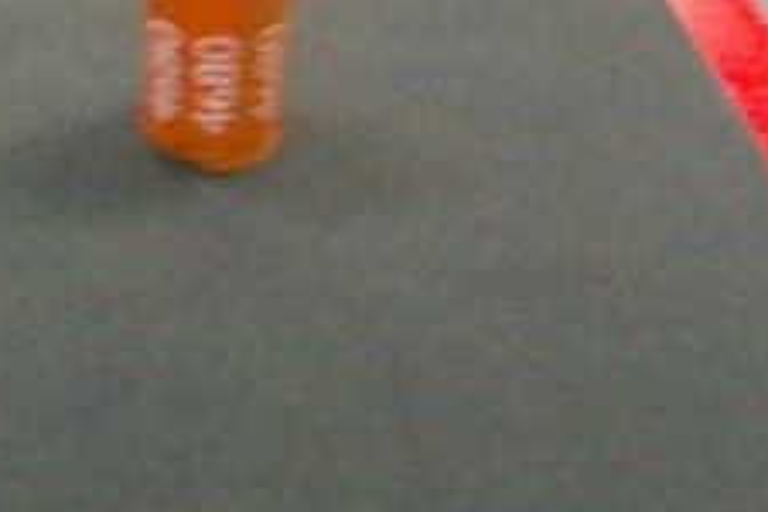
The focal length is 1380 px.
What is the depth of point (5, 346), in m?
0.369
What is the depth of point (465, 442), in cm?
35.8
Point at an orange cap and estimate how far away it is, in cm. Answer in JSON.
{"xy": [209, 18], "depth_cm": 39.7}
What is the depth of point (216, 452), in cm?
34.7
